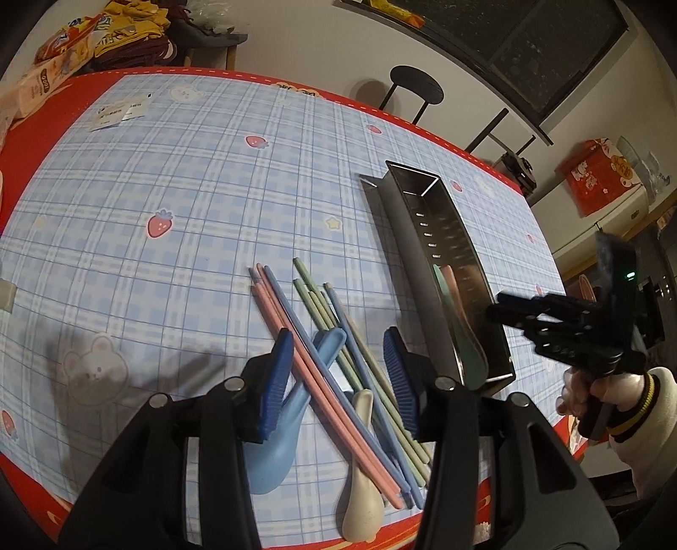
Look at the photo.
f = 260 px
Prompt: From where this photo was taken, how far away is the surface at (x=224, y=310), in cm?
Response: About 18.6 centimeters from the camera.

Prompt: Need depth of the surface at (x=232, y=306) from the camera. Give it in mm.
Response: Depth: 190 millimeters.

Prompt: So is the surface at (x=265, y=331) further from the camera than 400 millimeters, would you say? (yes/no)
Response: no

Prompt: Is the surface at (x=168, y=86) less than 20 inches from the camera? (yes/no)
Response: yes

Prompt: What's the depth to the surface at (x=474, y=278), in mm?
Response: 282 millimeters or so.

